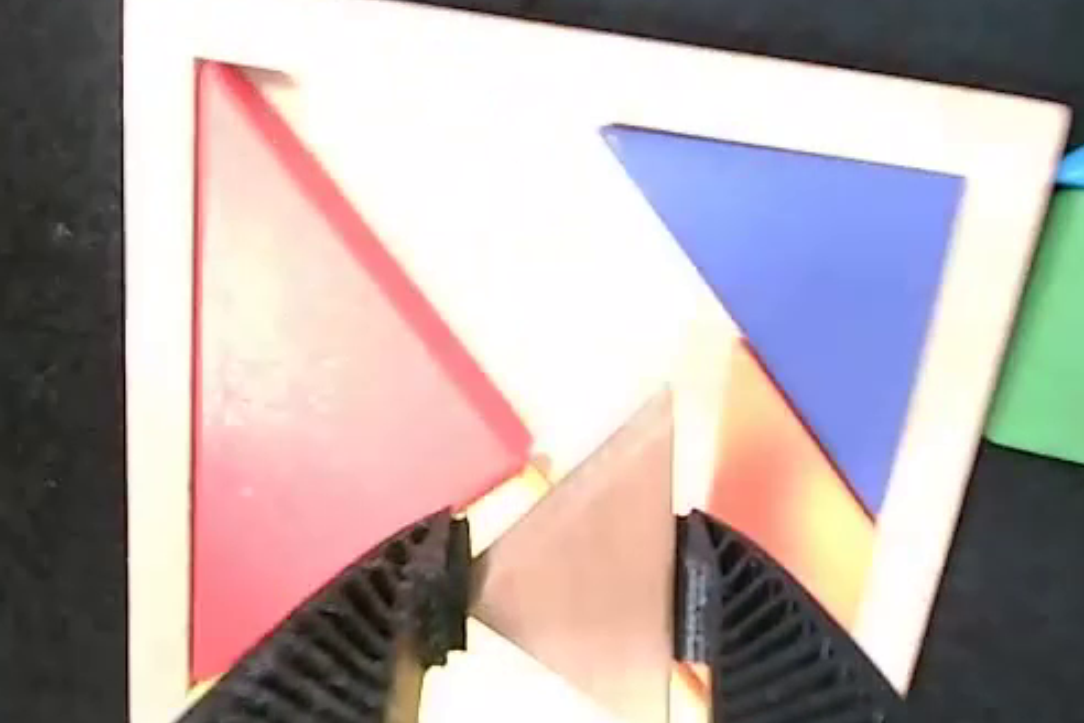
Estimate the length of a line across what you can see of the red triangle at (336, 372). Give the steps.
True span ~ 4.5 cm
Opposite edges: (190, 371), (483, 374)
Span in pixels = sqrt((483 - 190)**2 + (374 - 371)**2) = 293 px
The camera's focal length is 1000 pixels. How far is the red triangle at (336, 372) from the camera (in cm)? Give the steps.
Depth = focal length * true span / span in pixels = 1000 * 4.5 / 293 = 15.4 cm
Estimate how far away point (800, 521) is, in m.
0.152
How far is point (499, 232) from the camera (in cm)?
14.6
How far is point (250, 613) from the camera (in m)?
0.166
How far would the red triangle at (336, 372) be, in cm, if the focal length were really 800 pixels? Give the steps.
Depth = focal length * true span / span in pixels = 800 * 4.5 / 293 = 12.3 cm
